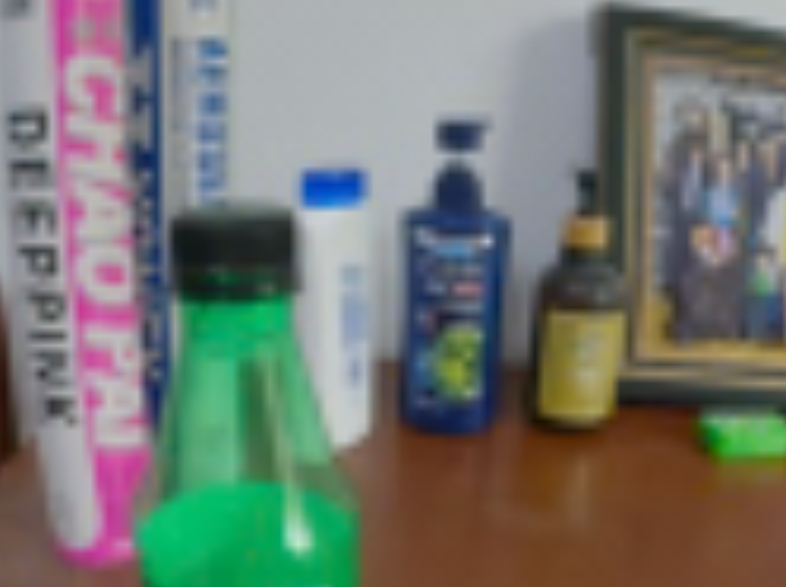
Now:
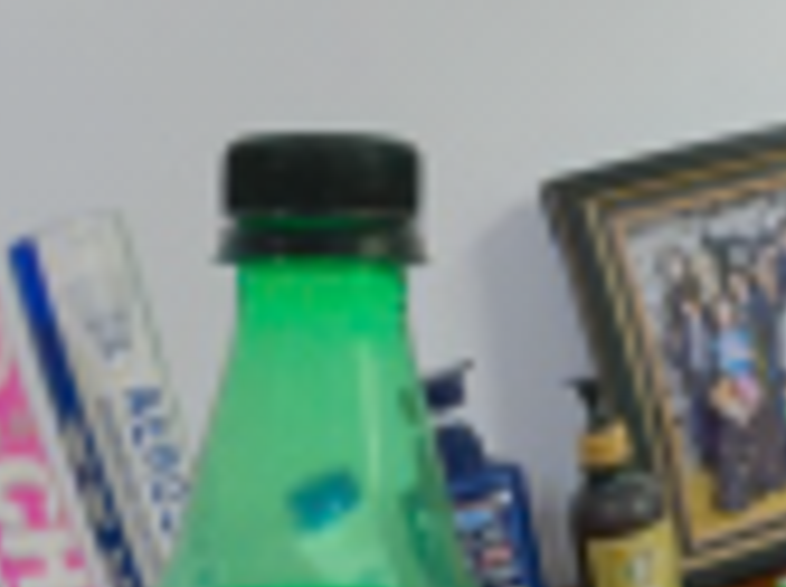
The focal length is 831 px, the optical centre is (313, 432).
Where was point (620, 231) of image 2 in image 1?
[651, 67]
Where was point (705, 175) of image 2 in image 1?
[743, 52]
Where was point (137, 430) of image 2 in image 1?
[197, 73]
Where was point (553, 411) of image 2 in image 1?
[550, 189]
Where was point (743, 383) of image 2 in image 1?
[721, 236]
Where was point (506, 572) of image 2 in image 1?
[471, 306]
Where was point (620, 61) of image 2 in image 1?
out of view
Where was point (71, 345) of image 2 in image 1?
out of view
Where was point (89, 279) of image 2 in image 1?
out of view
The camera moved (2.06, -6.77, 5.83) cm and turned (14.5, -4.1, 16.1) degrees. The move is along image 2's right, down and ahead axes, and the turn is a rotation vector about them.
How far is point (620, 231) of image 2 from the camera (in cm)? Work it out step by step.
Same point in image 1: (651, 67)
Lens distortion: too large to triangulate
Estimated depth ≈ 61.1 cm
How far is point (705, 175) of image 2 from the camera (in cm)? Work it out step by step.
Same point in image 1: (743, 52)
Lens distortion: too large to triangulate
Estimated depth ≈ 59.4 cm
